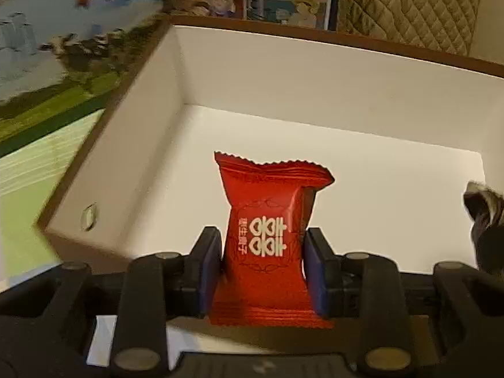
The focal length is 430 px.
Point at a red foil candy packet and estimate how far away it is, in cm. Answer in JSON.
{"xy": [262, 284], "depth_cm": 13.6}
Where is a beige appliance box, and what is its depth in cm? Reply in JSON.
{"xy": [405, 123], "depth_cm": 43.0}
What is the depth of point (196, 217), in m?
0.377
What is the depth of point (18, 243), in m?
0.344
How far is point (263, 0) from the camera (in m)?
0.488
